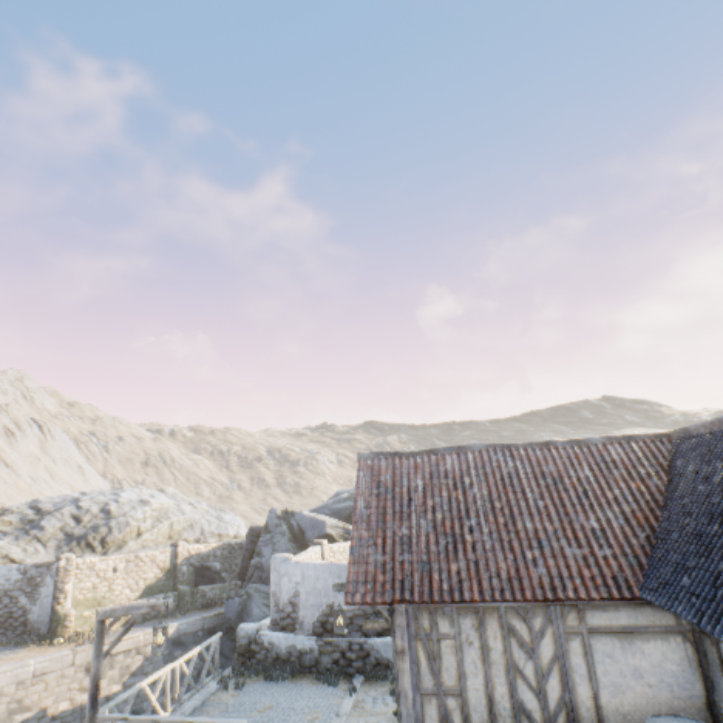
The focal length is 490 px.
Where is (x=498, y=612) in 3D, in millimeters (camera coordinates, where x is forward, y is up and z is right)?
(9728, -4678, 2526)

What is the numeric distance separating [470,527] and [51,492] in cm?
7204

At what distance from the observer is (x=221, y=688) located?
14.6 metres

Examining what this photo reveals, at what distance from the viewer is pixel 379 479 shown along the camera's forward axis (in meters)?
12.8

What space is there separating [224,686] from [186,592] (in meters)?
12.6

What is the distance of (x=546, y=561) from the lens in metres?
10.2

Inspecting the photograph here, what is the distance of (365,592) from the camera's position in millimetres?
10104

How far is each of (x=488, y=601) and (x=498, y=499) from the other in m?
2.55

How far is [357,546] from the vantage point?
11136 millimetres

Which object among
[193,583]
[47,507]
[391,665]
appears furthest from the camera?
[47,507]

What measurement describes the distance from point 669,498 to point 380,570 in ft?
20.3

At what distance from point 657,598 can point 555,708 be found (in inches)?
105

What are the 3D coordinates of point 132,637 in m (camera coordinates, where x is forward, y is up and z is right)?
(20.57, -11.22, -9.43)

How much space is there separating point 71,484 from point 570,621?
3370 inches

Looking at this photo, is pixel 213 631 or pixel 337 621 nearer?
pixel 337 621

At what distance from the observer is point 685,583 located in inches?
325

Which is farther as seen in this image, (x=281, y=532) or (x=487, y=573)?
(x=281, y=532)

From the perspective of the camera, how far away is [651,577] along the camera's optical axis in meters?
9.32

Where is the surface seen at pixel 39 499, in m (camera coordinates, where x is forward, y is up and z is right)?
(34.21, -9.61, -22.57)

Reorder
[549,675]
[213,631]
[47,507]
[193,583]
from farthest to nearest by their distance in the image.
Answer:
[47,507] → [193,583] → [213,631] → [549,675]

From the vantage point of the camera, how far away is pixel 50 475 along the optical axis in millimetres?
75057

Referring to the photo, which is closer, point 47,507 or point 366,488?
point 366,488

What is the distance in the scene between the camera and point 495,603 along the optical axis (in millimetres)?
9730
